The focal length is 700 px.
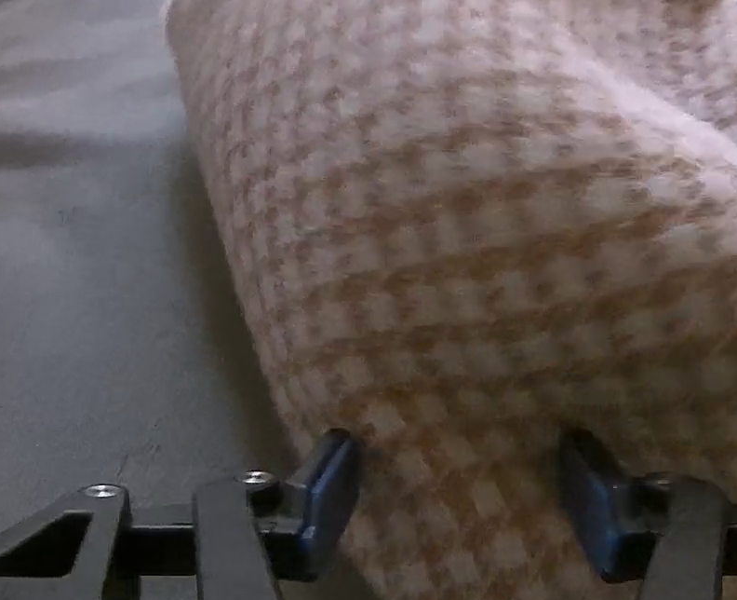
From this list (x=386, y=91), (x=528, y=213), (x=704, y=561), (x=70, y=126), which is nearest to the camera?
(x=704, y=561)

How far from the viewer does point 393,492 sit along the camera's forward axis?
14.7 centimetres

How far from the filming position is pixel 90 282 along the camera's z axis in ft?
0.790

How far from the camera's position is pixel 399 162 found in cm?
15.8

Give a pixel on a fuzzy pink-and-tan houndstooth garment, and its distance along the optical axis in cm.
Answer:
[551, 157], 13.9 cm

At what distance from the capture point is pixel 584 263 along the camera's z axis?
13.1 centimetres

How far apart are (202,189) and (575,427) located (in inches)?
7.65

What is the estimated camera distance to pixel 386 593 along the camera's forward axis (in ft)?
0.476

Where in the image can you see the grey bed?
[20, 195]

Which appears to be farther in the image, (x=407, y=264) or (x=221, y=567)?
(x=407, y=264)

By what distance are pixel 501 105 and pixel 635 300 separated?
55mm

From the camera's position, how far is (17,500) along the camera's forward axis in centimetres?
17.8

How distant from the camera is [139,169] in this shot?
289 millimetres

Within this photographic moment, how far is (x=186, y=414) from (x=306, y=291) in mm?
63

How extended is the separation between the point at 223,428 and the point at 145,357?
0.041 m

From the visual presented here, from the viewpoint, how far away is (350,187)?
0.166m

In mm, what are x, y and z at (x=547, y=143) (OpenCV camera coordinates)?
(37, -33, 141)

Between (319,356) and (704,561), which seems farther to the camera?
(319,356)

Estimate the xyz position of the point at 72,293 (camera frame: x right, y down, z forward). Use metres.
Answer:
(-0.109, -0.002, 0.238)
